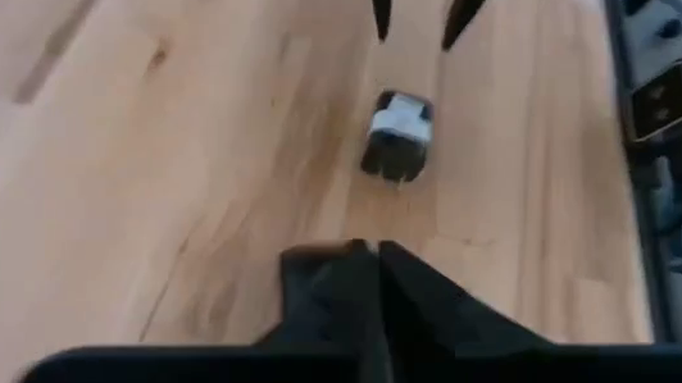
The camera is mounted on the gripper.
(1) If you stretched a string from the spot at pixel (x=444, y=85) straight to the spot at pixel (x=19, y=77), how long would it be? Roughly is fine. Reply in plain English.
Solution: Around 0.26 m.
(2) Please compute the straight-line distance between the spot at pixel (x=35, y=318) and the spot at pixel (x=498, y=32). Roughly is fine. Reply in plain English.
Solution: Estimated: 0.34 m.
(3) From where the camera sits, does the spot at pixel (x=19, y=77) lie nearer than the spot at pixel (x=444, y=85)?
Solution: yep
